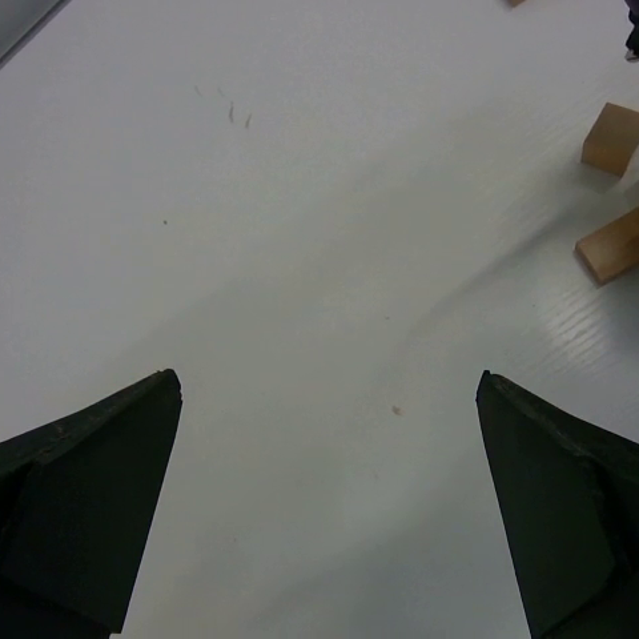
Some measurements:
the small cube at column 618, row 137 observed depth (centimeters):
26.4
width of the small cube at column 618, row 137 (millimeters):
24
